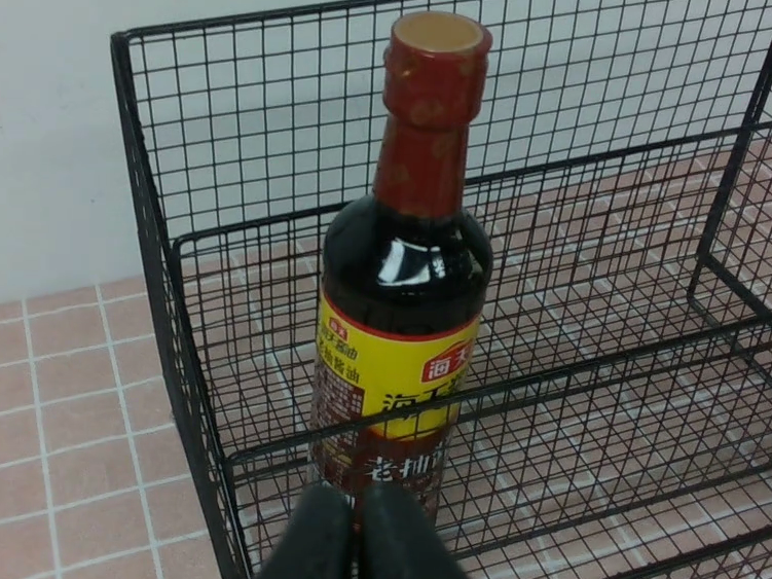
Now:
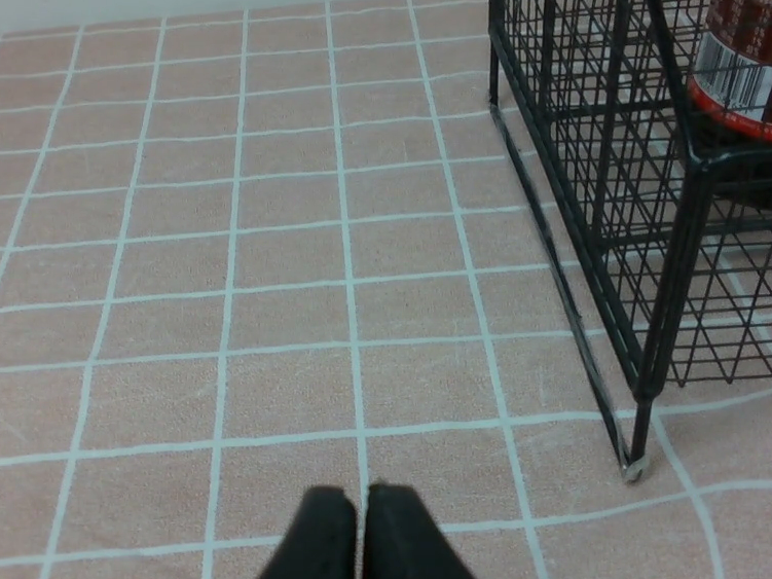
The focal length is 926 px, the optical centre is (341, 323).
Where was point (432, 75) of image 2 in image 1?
[125, 383]
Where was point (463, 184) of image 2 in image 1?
[157, 512]
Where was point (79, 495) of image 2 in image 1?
out of view
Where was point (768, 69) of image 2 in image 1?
[349, 497]
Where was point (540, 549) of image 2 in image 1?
out of view
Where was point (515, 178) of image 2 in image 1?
[199, 499]
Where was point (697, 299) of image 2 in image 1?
out of view
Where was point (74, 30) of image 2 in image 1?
out of view
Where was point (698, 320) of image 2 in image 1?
out of view
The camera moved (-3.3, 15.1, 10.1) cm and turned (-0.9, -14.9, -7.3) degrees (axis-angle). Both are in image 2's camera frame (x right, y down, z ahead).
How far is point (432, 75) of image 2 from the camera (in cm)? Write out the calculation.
Same point in image 1: (125, 383)
Lens distortion: small
Corrected for the turn = (125, 383) rotated by (0.9, 14.9, 7.3) degrees = (364, 355)
Shift in y = 355 - 75 = 280 px
Pixels from centre = 355 - 323 = 32 px
Depth = (focal length · move down - pixels from centre · move ahead) / shift = (926 · 15.1 - 32 · 10.1) / 280 = (13982.6 - 323.2) / 280 = 13659.4 / 280 = 48.8 cm
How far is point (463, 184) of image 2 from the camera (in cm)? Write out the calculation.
Same point in image 1: (157, 512)
Lens distortion: small
Corrected for the turn = (157, 512) rotated by (0.9, 14.9, 7.3) degrees = (379, 484)
Shift in y = 484 - 184 = 300 px
Pixels from centre = 484 - 323 = 161 px
Depth = (focal length · move down - pixels from centre · move ahead) / shift = (926 · 15.1 - 161 · 10.1) / 300 = (13982.6 - 1626.1) / 300 = 12356.5 / 300 = 41.2 cm
